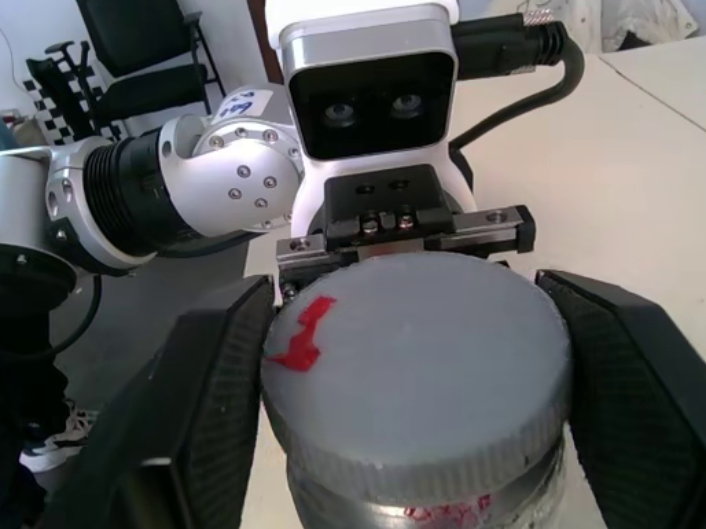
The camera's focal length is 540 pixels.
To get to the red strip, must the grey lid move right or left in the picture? left
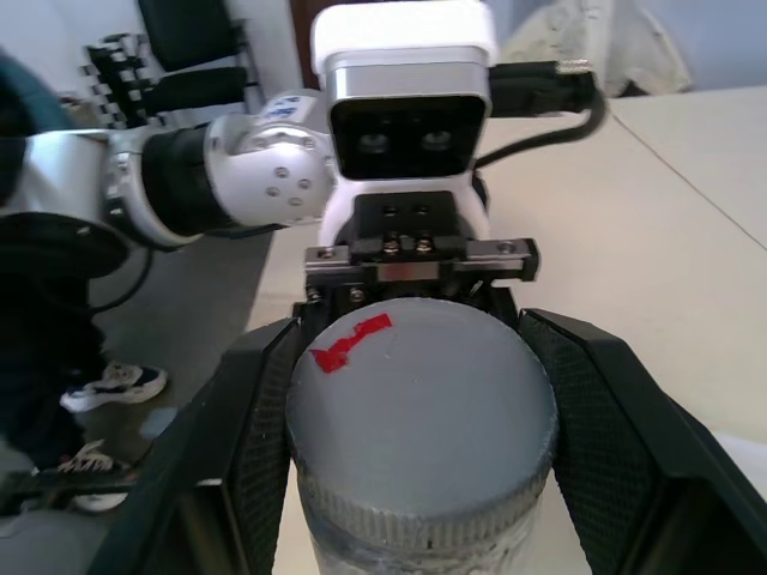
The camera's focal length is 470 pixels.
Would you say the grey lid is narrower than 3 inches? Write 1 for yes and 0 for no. 1
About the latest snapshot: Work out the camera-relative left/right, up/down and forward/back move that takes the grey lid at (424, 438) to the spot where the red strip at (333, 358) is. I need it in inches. left 0.6 inches, up 0.4 inches, forward 0.5 inches
